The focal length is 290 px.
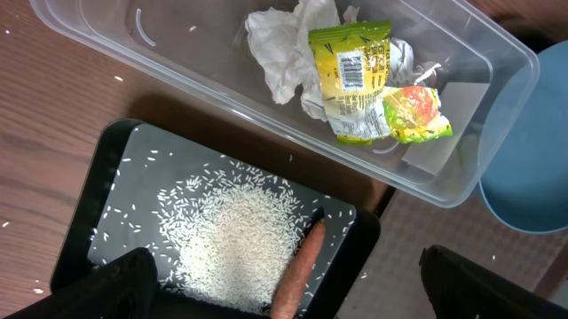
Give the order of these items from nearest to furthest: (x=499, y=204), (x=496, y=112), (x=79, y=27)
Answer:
(x=79, y=27)
(x=496, y=112)
(x=499, y=204)

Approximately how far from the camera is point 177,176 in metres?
0.282

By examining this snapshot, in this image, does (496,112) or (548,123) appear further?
(548,123)

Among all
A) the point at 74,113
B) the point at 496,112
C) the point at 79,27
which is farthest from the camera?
the point at 74,113

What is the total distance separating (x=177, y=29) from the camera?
9.93 inches

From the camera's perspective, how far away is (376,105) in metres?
0.253

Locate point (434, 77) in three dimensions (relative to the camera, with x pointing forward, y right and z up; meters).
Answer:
(0.296, 0.153, 0.085)

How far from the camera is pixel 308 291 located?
1.114 feet

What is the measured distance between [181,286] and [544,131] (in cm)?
45.7

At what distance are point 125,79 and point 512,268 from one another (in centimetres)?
51.6

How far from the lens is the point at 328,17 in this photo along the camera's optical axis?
0.751ft

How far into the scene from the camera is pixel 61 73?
248mm

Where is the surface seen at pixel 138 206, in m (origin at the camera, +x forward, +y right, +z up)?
(0.283, -0.145, -0.046)

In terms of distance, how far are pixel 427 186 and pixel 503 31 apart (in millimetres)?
127

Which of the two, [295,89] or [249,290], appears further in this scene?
[249,290]

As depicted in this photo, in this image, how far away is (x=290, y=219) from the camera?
31.3cm

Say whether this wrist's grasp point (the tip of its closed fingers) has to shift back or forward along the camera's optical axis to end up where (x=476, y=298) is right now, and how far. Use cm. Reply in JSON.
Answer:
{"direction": "back", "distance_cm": 2.7}

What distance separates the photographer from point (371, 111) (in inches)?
9.98

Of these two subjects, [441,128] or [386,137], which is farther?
[386,137]

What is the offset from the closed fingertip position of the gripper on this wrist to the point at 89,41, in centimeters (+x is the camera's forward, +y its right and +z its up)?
(6.5, -11.0, 10.1)

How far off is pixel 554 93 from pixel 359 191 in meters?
0.254

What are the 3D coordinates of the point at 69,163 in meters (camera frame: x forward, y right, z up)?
(0.266, -0.202, -0.003)

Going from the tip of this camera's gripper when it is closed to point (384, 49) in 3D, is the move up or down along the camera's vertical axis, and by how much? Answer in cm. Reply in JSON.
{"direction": "up", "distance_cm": 11.1}

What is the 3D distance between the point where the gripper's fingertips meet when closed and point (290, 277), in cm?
23.8

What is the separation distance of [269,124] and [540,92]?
1.081ft

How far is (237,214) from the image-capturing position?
30.1 cm

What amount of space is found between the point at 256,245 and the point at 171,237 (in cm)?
8.9
